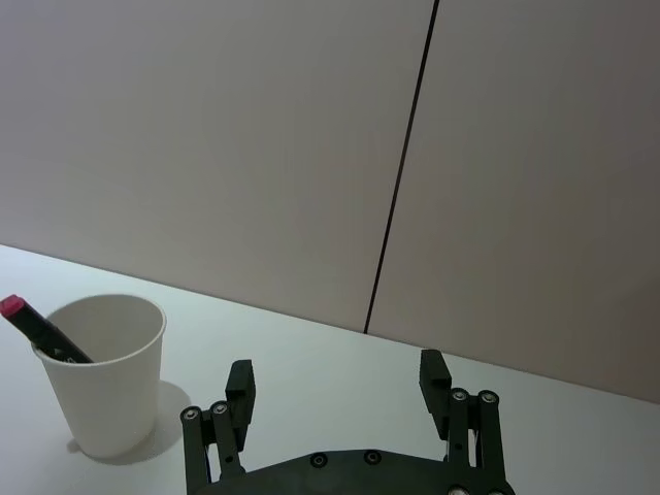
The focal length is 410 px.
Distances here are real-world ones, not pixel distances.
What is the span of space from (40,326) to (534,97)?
0.431 meters

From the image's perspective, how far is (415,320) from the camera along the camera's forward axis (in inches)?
19.31

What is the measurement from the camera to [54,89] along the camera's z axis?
0.469 m

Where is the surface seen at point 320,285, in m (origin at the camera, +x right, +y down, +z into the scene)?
(-0.009, 0.046, 0.501)

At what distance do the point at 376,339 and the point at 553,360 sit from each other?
205 millimetres

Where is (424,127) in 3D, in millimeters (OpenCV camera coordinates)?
(94, -117, 394)

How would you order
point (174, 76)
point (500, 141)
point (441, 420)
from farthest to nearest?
point (174, 76) > point (500, 141) > point (441, 420)

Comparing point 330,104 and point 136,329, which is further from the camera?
point 330,104

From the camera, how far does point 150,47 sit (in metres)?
0.424

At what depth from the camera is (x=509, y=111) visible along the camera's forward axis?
37.1cm

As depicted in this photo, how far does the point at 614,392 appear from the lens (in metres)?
0.470

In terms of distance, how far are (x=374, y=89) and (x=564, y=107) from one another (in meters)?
0.171

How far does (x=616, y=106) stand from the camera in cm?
34.8

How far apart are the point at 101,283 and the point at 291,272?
262mm

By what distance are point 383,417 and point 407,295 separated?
0.141m

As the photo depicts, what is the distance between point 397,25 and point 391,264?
0.243 m

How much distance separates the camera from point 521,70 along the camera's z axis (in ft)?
1.163

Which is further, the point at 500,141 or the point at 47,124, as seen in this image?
the point at 47,124

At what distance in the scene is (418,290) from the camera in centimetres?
47.3

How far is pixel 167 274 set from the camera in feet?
1.798

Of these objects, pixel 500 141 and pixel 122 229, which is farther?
pixel 122 229

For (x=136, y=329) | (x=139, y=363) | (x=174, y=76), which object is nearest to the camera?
(x=139, y=363)

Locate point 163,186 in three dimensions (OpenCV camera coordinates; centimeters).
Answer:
(-20.0, -7.5, 49.3)
